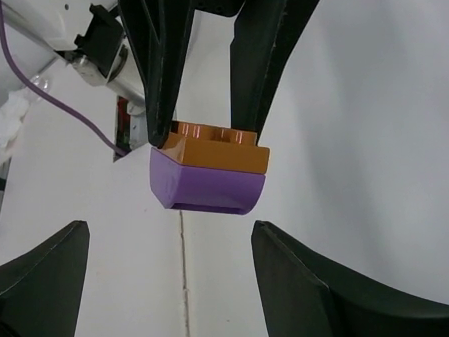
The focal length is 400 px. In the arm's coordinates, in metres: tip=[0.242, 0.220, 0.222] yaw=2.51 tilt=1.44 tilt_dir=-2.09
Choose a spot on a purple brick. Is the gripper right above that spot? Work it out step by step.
Purple brick: at (207, 186)
Spot straight below the gripper: (368, 320)
Gap right in the picture ~ 0.024 m (measured in the arm's xy plane; from this camera angle, the point appears left of the landing spot)
Gap up in the picture ~ 0.009 m
Picture right, in the arm's axes = (cos(yaw), sin(yaw)) = (cos(2.51), sin(2.51)) = (-0.807, 0.590)
Picture up, in the arm's axes = (-sin(yaw), cos(yaw)) = (-0.590, -0.807)
Move = gap right * picture right + gap up * picture up = 0.024 * (-0.807, 0.590) + 0.009 * (-0.590, -0.807) = (-0.025, 0.007) m
New position = tip + move = (0.242, 0.220) + (-0.025, 0.007) = (0.217, 0.227) m
Distance to move = sqrt((-0.025)**2 + 0.007**2) = 0.026 m
Lined up (within 0.02 m)? 0.026 >= 0.02, so no
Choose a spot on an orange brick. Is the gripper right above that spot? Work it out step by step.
Orange brick: at (214, 148)
Spot straight below the gripper: (368, 320)
Gap right in the picture ~ 0.031 m (measured in the arm's xy plane; from this camera angle, the point appears left of the landing spot)
Gap up in the picture ~ 0.017 m
Picture right, in the arm's axes = (cos(yaw), sin(yaw)) = (cos(2.51), sin(2.51)) = (-0.807, 0.590)
Picture up, in the arm's axes = (-sin(yaw), cos(yaw)) = (-0.590, -0.807)
Move = gap right * picture right + gap up * picture up = 0.031 * (-0.807, 0.590) + 0.017 * (-0.590, -0.807) = (-0.035, 0.005) m
New position = tip + move = (0.242, 0.220) + (-0.035, 0.005) = (0.207, 0.225) m
Distance to move = sqrt((-0.035)**2 + 0.005**2) = 0.035 m
Lined up (within 0.02 m)? 0.035 >= 0.02, so no
